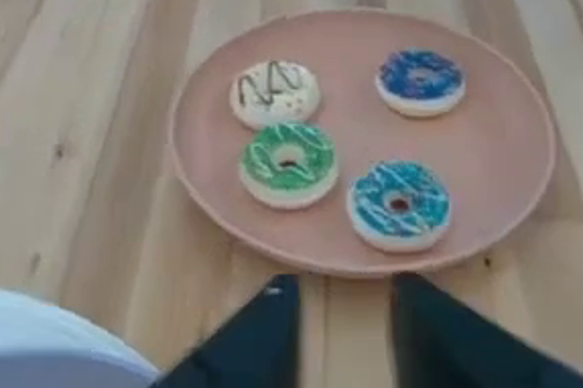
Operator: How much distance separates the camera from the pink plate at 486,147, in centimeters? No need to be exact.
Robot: Approximately 35 cm
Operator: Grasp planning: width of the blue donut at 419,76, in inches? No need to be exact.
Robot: Approximately 2 in
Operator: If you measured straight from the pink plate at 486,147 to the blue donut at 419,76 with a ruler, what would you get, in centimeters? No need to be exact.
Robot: Approximately 6 cm
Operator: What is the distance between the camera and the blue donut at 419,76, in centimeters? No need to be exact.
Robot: Approximately 37 cm
